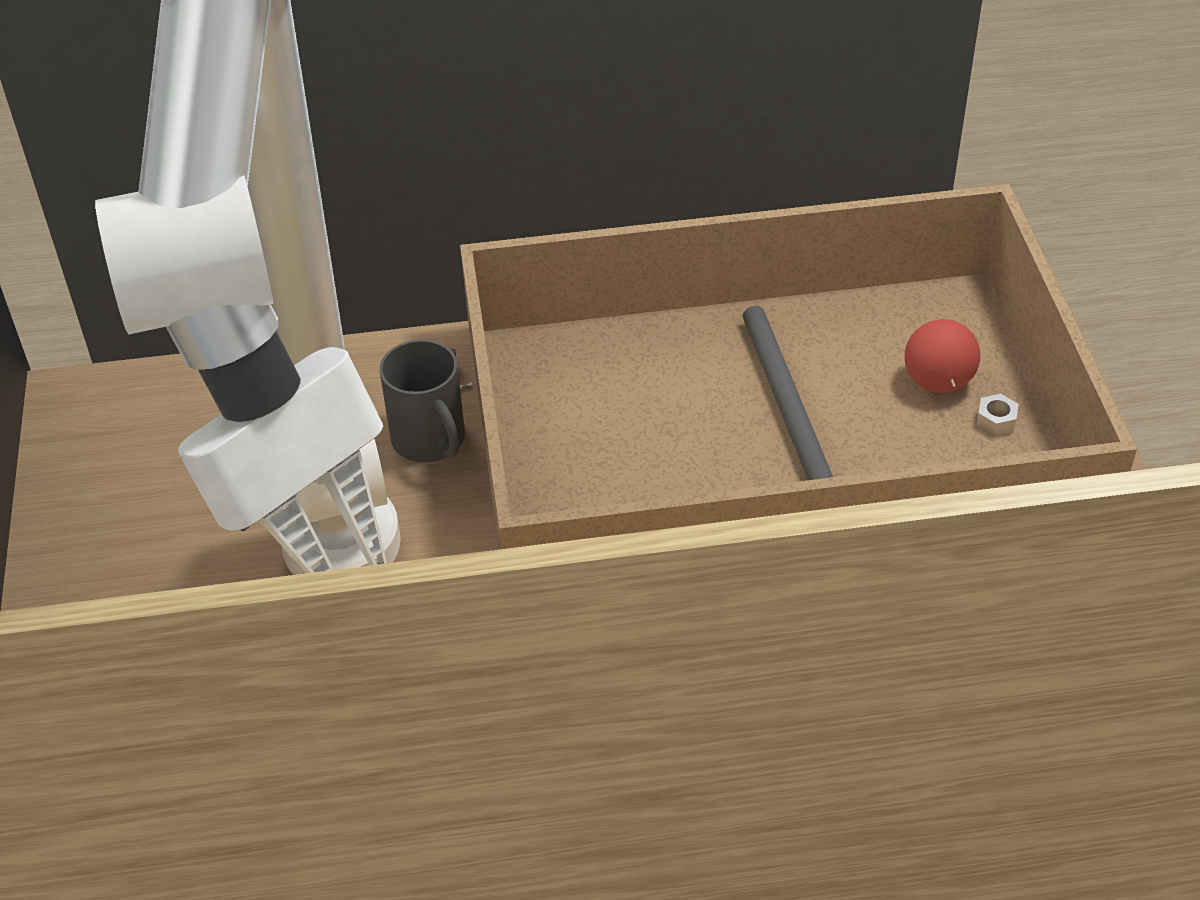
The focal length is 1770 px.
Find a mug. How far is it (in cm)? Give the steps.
Position in the image: (423, 413)
Edges: (415, 340), (429, 461)
Size in the image = sqrt((429 - 415)^2 + (461 - 340)^2) = 122 px
Real size: about 12.5 cm
Distance = focal length * real size / size in the image = 1770 * 12.5 / 122 = 181.4 cm
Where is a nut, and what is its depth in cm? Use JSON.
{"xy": [999, 408], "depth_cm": 184.9}
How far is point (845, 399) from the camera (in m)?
1.876
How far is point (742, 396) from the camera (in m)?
1.882
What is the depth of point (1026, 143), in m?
3.276
